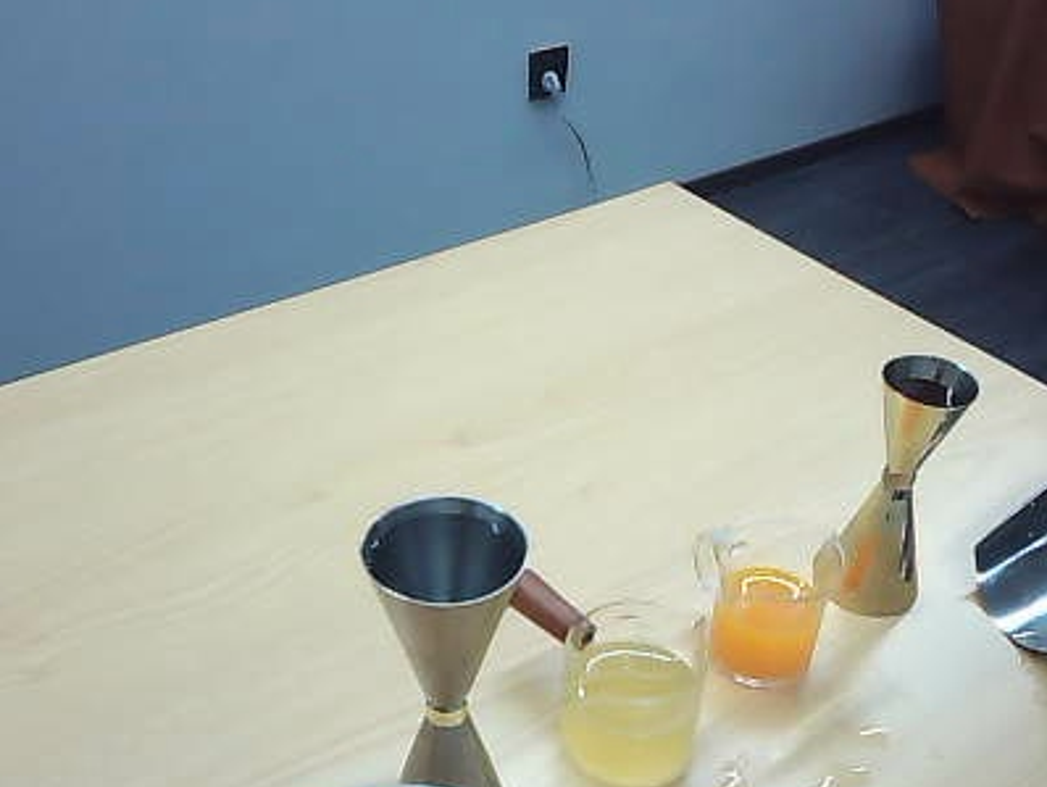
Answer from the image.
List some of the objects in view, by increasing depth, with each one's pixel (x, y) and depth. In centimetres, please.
1. metal jigger: [924, 396], 53.5 cm
2. small glass pitcher: [769, 606], 54.0 cm
3. black wall socket: [545, 59], 222.4 cm

